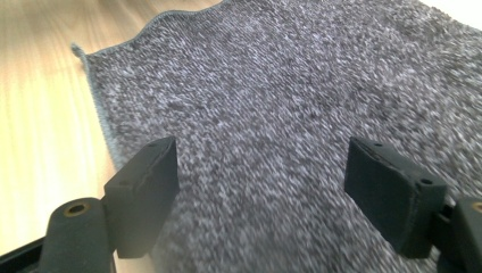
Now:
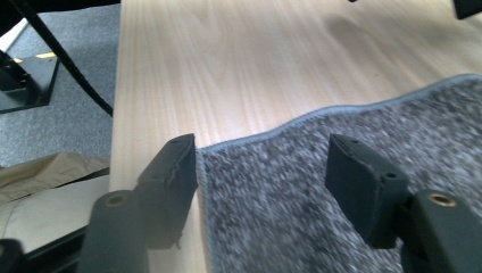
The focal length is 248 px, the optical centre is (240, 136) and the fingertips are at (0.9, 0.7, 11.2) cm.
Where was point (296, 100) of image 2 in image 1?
[127, 20]
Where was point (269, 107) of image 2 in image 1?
[107, 31]
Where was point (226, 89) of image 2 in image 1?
[77, 29]
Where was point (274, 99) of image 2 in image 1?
[109, 24]
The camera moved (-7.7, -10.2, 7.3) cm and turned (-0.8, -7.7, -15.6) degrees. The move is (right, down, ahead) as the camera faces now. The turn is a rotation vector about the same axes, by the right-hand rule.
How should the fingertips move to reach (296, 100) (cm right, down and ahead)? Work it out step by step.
Same point in image 1: (127, 20)
Lens distortion: small
Corrected for the turn = (127, 20) rotated by (0.8, 7.7, 15.6) degrees = (198, 0)
Parallax in y = 0 - 100 = -100 px
Pixels from centre = 0 - 136 = -136 px
Depth = (focal length · move down - pixels from centre · move ahead) / parallax = (248 · (-10.2) - (-136) · 7.3) / (-100) = (-2529.6 - (-992.8)) / (-100) = -1536.8 / (-100) = 15.4 cm
Right of the camera = (x - centre x) · depth / focal length = (296 - 240) · 15.4 / 248 = 3.5 cm
Down from the camera = (y - centre y) · depth / focal length = (100 - 136) · 15.4 / 248 = -2.2 cm
Offset = (right, down, depth) - fingertips = (3.5, -2.2, 15.4) - (0.9, 0.7, 11.2) = (2.6, -2.9, 4.2) cm
Between the fingers? no
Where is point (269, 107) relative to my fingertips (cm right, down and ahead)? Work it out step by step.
Same point in image 1: (107, 31)
Lens distortion: small
Corrected for the turn = (107, 31) rotated by (0.8, 7.7, 15.6) degrees = (177, 6)
Parallax in y = 6 - 107 = -101 px
Pixels from centre = 6 - 136 = -130 px
Depth = (focal length · move down - pixels from centre · move ahead) / parallax = (248 · (-10.2) - (-130) · 7.3) / (-101) = (-2529.6 - (-949)) / (-101) = -1580.6 / (-101) = 15.6 cm
Right of the camera = (x - centre x) · depth / focal length = (269 - 240) · 15.6 / 248 = 1.8 cm
Down from the camera = (y - centre y) · depth / focal length = (107 - 136) · 15.6 / 248 = -1.8 cm
Offset = (right, down, depth) - fingertips = (1.8, -1.8, 15.6) - (0.9, 0.7, 11.2) = (0.9, -2.5, 4.4) cm
Between the fingers? no
